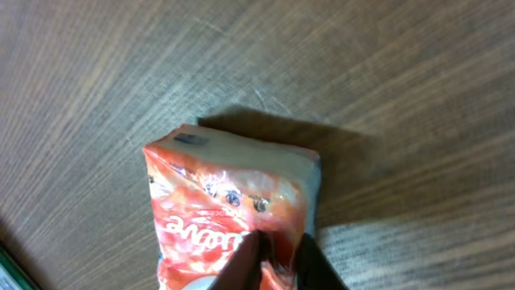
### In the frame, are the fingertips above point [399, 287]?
yes

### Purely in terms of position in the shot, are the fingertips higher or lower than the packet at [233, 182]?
lower

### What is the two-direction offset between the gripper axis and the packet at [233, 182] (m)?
left by 0.013 m, up by 0.024 m

